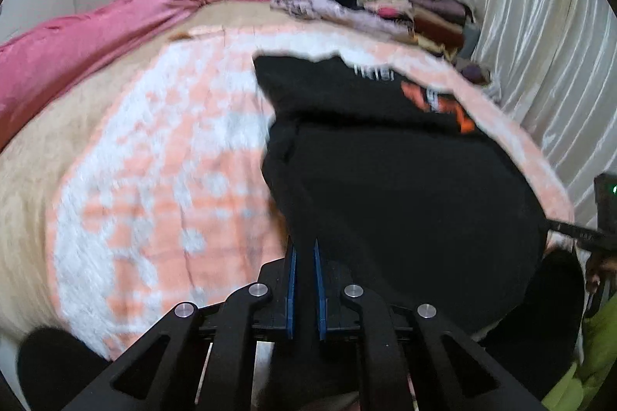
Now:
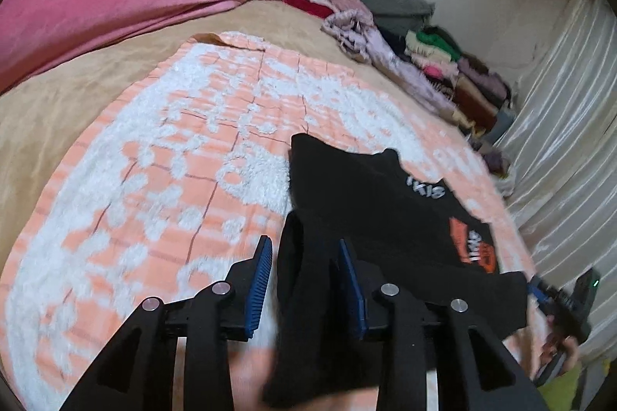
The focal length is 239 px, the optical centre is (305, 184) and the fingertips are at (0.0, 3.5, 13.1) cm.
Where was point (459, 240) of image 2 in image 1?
[413, 94]
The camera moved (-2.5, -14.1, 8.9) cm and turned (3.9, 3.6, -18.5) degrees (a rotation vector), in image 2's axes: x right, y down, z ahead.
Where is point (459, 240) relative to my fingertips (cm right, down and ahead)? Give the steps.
Same point in image 1: (413, 94)
Lens distortion: too large to triangulate
Estimated depth ≈ 27.6 cm
Right of the camera ≈ 21.5 cm
Down from the camera ≈ 7.8 cm
From the fingertips = (right, down, depth) − fingertips = (21.5, 7.8, 27.6) − (0.0, 3.5, 13.1) = (21.5, 4.3, 14.5) cm
Between the fingers? no
